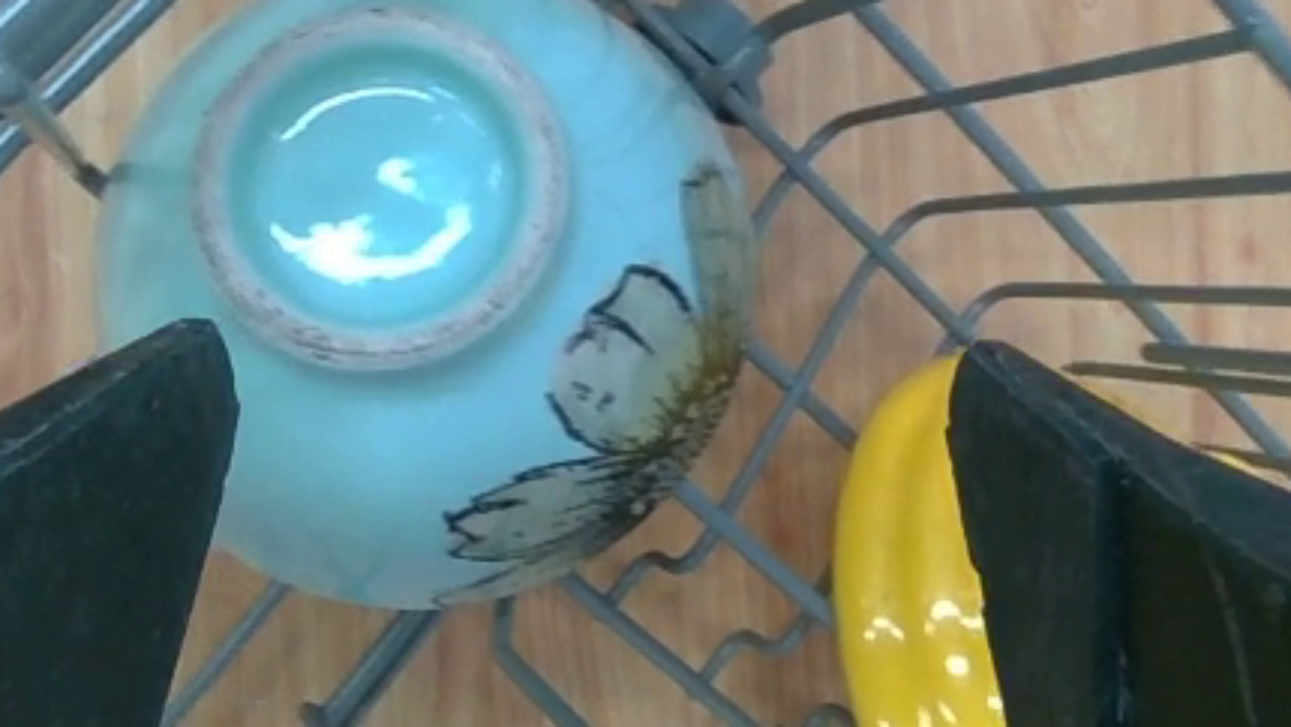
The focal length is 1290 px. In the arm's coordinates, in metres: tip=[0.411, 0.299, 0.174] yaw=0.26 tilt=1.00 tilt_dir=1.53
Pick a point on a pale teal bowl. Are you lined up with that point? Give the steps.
Pale teal bowl: pixel (424, 178)
Where the gripper would land, going straight down: (488, 349)
Gap right in the image ≈ -0.010 m
Gap up in the image ≈ 0.023 m
Image right, in the arm's axes = (cos(yaw), sin(yaw)) = (cos(0.26), sin(0.26)) = (0.966, 0.257)
Image up, in the arm's axes = (-sin(yaw), cos(yaw)) = (-0.257, 0.966)
Move = gap right * image right + gap up * image up = -0.010 * (0.966, 0.257) + 0.023 * (-0.257, 0.966) = (-0.016, 0.020) m
New position = tip + move = (0.411, 0.299) + (-0.016, 0.020) = (0.395, 0.319) m
Distance to move = sqrt((-0.016)^2 + 0.020^2) = 0.026 m
Lined up (within 0.02 m)? 0.026 >= 0.02, so no
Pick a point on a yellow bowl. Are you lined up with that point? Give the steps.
Yellow bowl: pixel (902, 578)
Where the gripper would land, going straight down: (488, 349)
Gap right in the image ≈ 0.083 m
Gap up in the image ≈ -0.044 m
Image right, in the arm's axes = (cos(yaw), sin(yaw)) = (cos(0.26), sin(0.26)) = (0.966, 0.257)
Image up, in the arm's axes = (-sin(yaw), cos(yaw)) = (-0.257, 0.966)
Move = gap right * image right + gap up * image up = 0.083 * (0.966, 0.257) + (-0.044) * (-0.257, 0.966) = (0.091, -0.021) m
New position = tip + move = (0.411, 0.299) + (0.091, -0.021) = (0.502, 0.278) m
Distance to move = sqrt(0.091^2 + (-0.021)^2) = 0.093 m
Lined up (within 0.02 m)? 0.093 >= 0.02, so no
